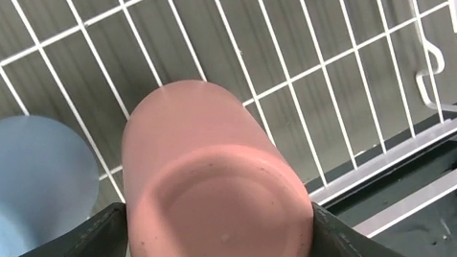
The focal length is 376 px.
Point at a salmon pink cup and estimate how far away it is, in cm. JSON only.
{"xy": [212, 211], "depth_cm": 11.5}
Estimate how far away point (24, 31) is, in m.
0.246
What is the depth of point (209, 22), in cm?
27.0
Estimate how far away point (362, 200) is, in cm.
33.4
